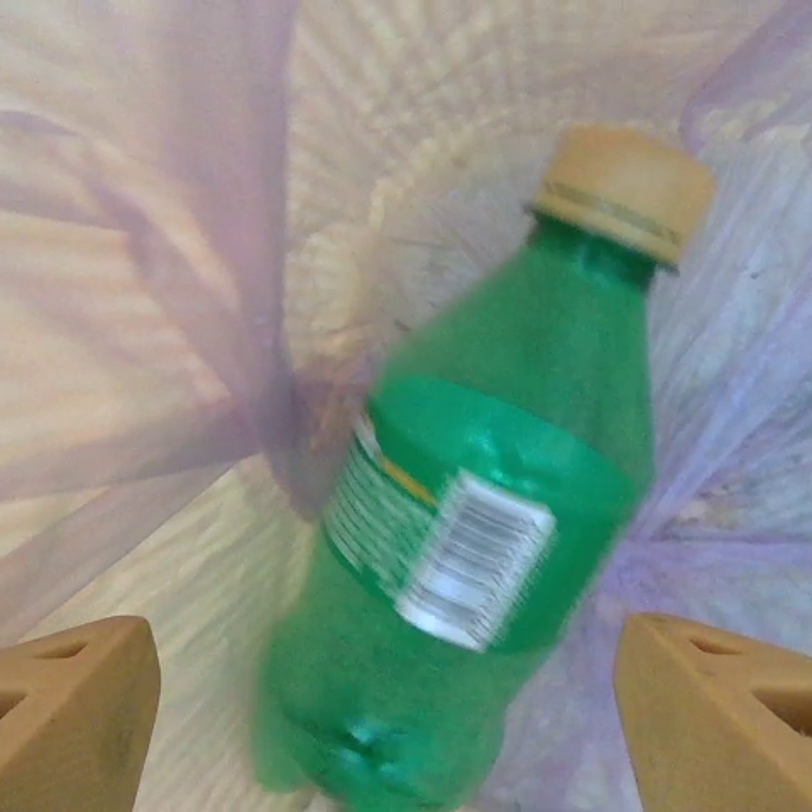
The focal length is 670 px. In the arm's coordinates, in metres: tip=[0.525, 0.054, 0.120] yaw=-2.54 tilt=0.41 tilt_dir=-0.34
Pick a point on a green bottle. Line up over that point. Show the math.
Green bottle: at (482, 510)
Spot straight below the gripper: (428, 563)
Error right in the image: about 0.010 m
Error up in the image: about 0.011 m
Image right, in the arm's axes = (cos(yaw), sin(yaw)) = (cos(-2.54), sin(-2.54)) = (-0.824, -0.566)
Image up, in the arm's axes = (-sin(yaw), cos(yaw)) = (0.566, -0.824)
Move = error right * image right + error up * image up = 0.010 * (-0.824, -0.566) + 0.011 * (0.566, -0.824) = (-0.002, -0.015) m
New position = tip + move = (0.525, 0.054) + (-0.002, -0.015) = (0.523, 0.039) m
Distance to move = sqrt((-0.002)^2 + (-0.015)^2) = 0.015 m
Lined up to begin with (within 0.02 m)? 0.015 < 0.02, so yes
